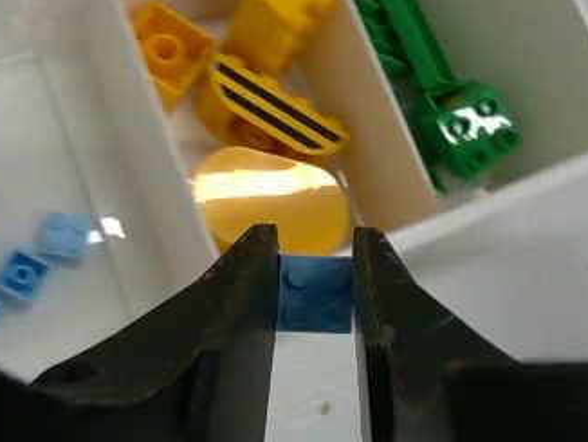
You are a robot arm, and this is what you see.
What depth would a depth sensor at the camera report for the point at (156,11)? (Unit: inches) A rough figure will do. Tell me briefly.
=> About 11 inches.
Under 30 inches from the camera, the point at (441,6)? Yes or no?
=> Yes
How far away from the viewer does the point at (500,327) sit? (Unit: inches) A rough figure will do. Tell me briefly.
=> About 13 inches from the camera.
depth from camera for the point at (377,352)
(Unit: inches) A rough figure will do. Tell me briefly.
=> I'd estimate 3 inches.
I wonder if the point at (157,139) is further away from the camera than the point at (276,412). Yes or no?
=> No
Is it more than 20 inches from the camera to the point at (450,159)? Yes or no?
=> No
Give an estimate of the distance between the point at (441,6) and the point at (377,352). (Unit: inches) A rough figure will do. Tell me briefly.
=> Estimated: 11 inches.
